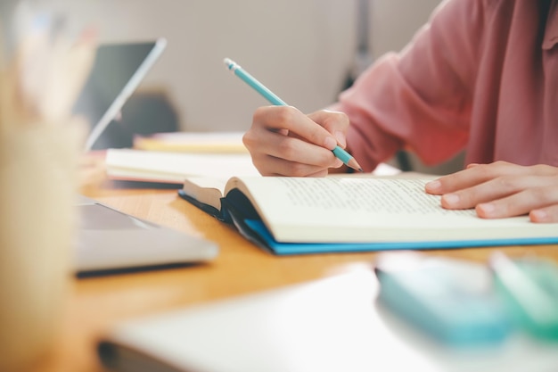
Q: When you look at this picture and think about how far things are from the camera, which would you say is nearer, the pencil @ (282, 103) or the teal object @ (443, 303)?
Options: the teal object | the pencil
A: the teal object
Q: What's the camera depth reading for point (285, 157)?
Options: 41 cm | 21 cm | 161 cm | 82 cm
A: 82 cm
Q: Point (28, 197) or point (127, 58): which one is farther away from the camera?
Options: point (127, 58) | point (28, 197)
A: point (127, 58)
Q: Determine whether point (12, 168) is located at a distance greater than 110 cm from the camera.
Options: Yes | No
A: No
Q: Distance, the teal object @ (443, 303) to the pencil @ (282, 103)?
Options: 10 cm | 38 cm | 19 cm | 75 cm
A: 38 cm
